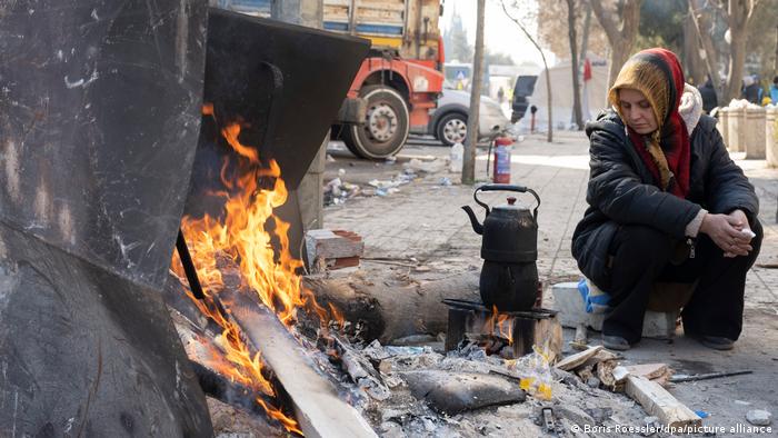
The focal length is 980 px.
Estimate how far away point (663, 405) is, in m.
3.72
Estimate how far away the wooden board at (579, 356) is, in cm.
413.7
